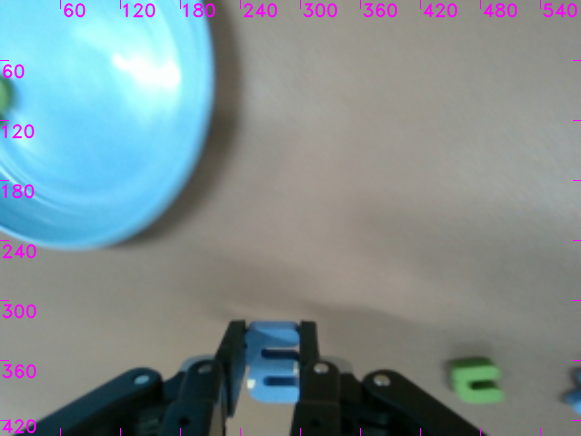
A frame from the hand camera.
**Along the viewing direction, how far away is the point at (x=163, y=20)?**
7.6 inches

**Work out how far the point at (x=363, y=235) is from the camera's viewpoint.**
8.0 inches

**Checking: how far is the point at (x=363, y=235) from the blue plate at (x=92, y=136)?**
6.9 inches

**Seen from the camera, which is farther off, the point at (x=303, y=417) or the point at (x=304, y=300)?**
The point at (x=304, y=300)

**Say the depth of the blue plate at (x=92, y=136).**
8.5 inches

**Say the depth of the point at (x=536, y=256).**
7.4 inches

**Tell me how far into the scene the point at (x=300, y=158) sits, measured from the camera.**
7.9 inches

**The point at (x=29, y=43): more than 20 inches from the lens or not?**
No

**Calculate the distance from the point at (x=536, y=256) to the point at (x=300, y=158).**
5.5 inches

